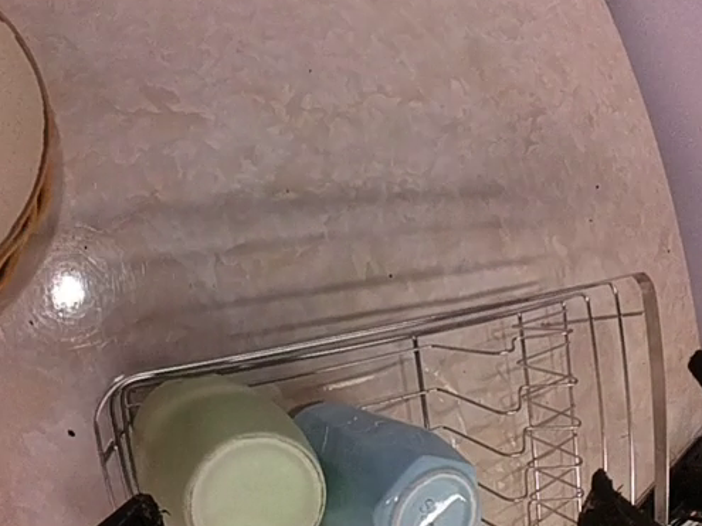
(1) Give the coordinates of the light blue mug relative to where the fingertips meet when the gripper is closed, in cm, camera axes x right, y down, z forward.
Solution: (1.5, 4.7, 10.1)
